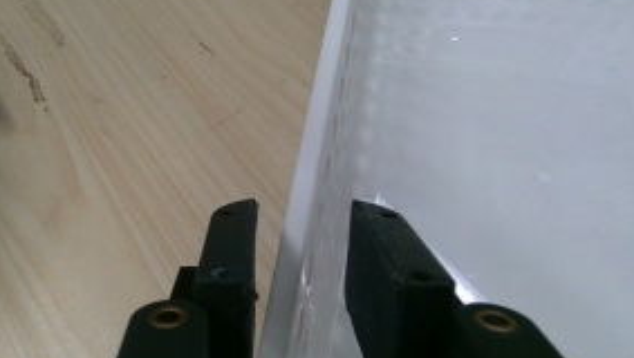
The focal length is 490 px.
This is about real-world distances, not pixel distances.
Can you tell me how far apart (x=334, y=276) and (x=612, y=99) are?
14.9cm

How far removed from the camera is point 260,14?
255 millimetres

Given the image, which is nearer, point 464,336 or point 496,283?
point 464,336

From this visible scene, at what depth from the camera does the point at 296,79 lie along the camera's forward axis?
233mm

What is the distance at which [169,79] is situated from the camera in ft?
0.762

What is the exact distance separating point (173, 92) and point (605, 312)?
0.198 m

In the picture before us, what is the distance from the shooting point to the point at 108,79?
23.2 centimetres

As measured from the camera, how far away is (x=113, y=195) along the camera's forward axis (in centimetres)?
19.9

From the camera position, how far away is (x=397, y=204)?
0.667 ft

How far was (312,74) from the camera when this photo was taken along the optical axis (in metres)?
0.234

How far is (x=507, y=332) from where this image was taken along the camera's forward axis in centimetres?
7.0

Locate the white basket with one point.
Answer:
(319, 137)

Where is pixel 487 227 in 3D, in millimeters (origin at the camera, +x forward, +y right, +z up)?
(201, 66, -19)

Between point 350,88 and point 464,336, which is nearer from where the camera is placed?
point 464,336

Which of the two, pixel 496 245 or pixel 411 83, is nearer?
pixel 496 245

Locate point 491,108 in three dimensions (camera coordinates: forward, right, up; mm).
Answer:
(229, 76, 31)

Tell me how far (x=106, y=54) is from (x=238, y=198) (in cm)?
11.2

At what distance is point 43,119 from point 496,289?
0.211 metres
